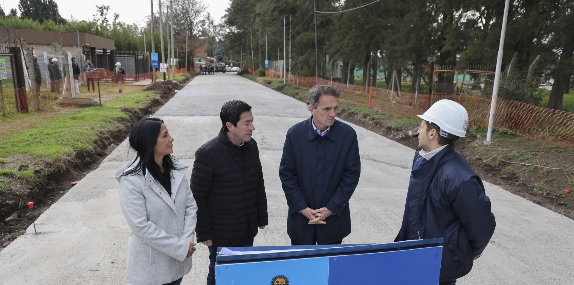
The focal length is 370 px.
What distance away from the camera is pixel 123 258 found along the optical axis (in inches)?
154

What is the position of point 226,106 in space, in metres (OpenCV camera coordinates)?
(-0.46, -0.27, 2.77)

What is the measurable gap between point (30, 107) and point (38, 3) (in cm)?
6381

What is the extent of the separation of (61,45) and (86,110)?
7871 mm

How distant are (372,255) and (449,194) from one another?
565 mm

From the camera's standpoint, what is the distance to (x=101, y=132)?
9.40m

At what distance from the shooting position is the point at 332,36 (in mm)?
24766

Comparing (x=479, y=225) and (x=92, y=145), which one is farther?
(x=92, y=145)

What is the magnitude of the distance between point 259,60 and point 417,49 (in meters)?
50.3

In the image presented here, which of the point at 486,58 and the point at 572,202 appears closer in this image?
the point at 572,202

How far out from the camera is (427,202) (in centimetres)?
218

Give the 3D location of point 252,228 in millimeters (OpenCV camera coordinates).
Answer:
(-286, 708, 3016)

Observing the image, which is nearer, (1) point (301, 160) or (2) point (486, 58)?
(1) point (301, 160)

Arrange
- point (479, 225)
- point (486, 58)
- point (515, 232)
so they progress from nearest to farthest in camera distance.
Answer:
point (479, 225)
point (515, 232)
point (486, 58)

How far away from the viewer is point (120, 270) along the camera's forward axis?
12.1 ft

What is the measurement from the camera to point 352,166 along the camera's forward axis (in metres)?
2.90

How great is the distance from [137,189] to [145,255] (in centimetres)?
44

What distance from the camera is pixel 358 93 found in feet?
68.2

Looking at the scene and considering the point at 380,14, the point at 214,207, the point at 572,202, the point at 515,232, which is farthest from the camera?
the point at 380,14

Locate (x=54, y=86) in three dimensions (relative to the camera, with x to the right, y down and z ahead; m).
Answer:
(-9.46, -2.27, 14.94)

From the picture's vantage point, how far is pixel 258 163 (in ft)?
10.0

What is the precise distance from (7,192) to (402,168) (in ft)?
23.2

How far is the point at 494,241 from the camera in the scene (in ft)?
15.0
